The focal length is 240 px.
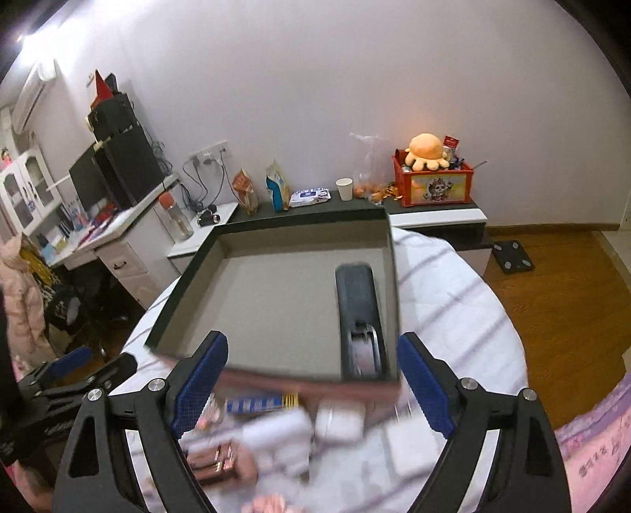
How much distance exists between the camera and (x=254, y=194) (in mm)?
1180

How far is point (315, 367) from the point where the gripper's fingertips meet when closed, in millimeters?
124

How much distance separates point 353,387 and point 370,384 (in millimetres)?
17

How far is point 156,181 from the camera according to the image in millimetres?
1031

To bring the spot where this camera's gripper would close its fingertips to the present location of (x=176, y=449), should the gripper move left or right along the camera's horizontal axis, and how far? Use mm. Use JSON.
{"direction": "left", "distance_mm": 37}

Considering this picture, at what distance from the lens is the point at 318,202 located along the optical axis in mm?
1108

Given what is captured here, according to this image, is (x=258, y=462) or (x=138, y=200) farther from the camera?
(x=138, y=200)

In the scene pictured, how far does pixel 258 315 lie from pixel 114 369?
0.198 meters

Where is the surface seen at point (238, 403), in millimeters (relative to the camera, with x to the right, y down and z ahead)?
(-73, 133, 210)

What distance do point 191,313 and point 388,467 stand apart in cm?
31.3

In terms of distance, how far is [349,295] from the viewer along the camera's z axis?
0.910 feet

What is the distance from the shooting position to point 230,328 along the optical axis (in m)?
0.298

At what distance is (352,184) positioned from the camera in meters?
1.048

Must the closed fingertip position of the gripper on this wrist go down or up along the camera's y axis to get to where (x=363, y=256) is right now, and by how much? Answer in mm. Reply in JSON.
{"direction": "up", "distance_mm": 56}

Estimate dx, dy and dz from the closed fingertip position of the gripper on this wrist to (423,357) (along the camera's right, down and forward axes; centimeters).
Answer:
(4.4, -0.1, -4.3)

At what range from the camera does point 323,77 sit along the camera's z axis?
0.795 meters

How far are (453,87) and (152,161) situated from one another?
59.89 inches

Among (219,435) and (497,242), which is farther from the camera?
(497,242)

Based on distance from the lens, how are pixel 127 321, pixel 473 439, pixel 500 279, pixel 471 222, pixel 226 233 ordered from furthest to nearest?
pixel 127 321
pixel 500 279
pixel 471 222
pixel 226 233
pixel 473 439

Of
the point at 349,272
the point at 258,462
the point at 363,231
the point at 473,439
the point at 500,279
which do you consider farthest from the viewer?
the point at 500,279

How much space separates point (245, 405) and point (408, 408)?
0.508 feet

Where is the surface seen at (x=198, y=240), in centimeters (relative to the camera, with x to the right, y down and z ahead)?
(-54.4, -14.5, 108.0)

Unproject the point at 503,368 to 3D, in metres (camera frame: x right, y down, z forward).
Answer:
(0.195, 0.099, 0.174)

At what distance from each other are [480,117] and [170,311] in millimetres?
1361

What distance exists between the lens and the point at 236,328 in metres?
0.296

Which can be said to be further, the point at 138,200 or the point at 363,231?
the point at 138,200

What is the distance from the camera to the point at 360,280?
0.290m
